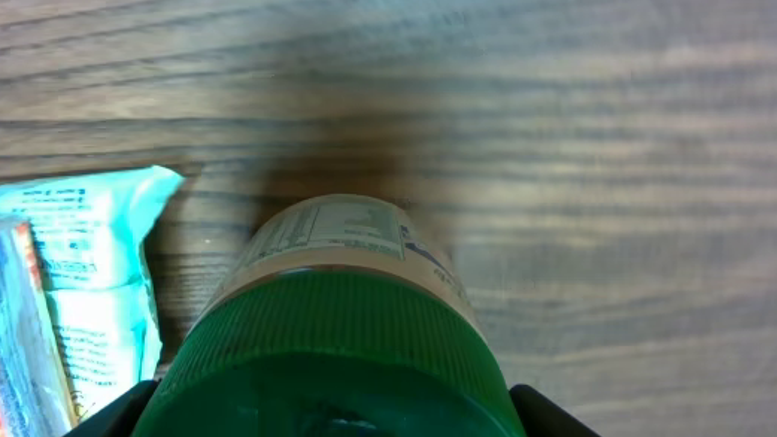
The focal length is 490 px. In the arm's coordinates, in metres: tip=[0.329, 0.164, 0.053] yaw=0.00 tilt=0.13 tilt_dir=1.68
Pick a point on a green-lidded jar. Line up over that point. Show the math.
Green-lidded jar: pixel (333, 398)
Where the gripper would land: (343, 286)
Gap right in the image ≈ 0.000 m
Gap up in the image ≈ 0.021 m (as if seen from straight overhead; perspective puts the point's pixel below the landing spot)
Image right, in the arm's axes = (cos(yaw), sin(yaw)) = (cos(0.00), sin(0.00)) = (1.000, 0.000)
Image up, in the arm's axes = (-sin(yaw), cos(yaw)) = (0.000, 1.000)
Move = gap right × image right + gap up × image up = 0.000 × (1.000, 0.000) + 0.021 × (0.000, 1.000) = (0.000, 0.021) m
Goal = tip + move = (0.329, 0.164) + (0.000, 0.021) = (0.329, 0.185) m
Length of the move = √(0.000² + 0.021²) = 0.021 m
Lined up before moving (within 0.02 m)? 0.021 ≥ 0.02, so no
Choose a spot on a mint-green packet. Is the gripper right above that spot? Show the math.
Mint-green packet: pixel (91, 212)
Where the gripper would land: (343, 286)
Gap right in the image ≈ -0.064 m
Gap up in the image ≈ 0.029 m
Image right, in the arm's axes = (cos(yaw), sin(yaw)) = (cos(0.00), sin(0.00)) = (1.000, 0.000)
Image up, in the arm's axes = (-sin(yaw), cos(yaw)) = (0.000, 1.000)
Move = gap right × image right + gap up × image up = -0.064 × (1.000, 0.000) + 0.029 × (0.000, 1.000) = (-0.064, 0.029) m
Goal = tip + move = (0.329, 0.164) + (-0.064, 0.029) = (0.265, 0.193) m
Length of the move = √((-0.064)² + 0.029²) = 0.070 m
Lined up (within 0.02 m)? 0.070 ≥ 0.02, so no
